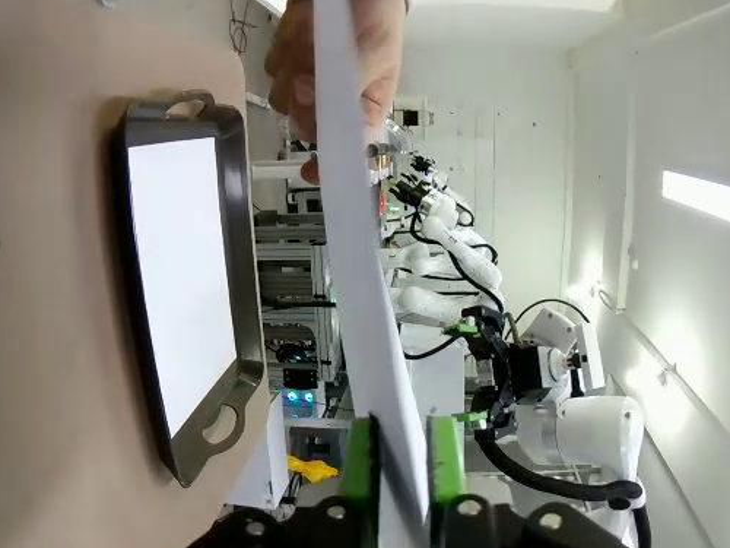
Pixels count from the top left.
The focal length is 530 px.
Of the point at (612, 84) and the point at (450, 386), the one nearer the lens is the point at (450, 386).
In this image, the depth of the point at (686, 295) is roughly 2.68 meters.
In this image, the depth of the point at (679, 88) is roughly 2.56 meters.
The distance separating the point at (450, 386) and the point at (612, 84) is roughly 2.81 meters.
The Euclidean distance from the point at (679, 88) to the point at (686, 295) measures 1.22 meters.
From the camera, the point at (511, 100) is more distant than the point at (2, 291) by 4.51 meters.
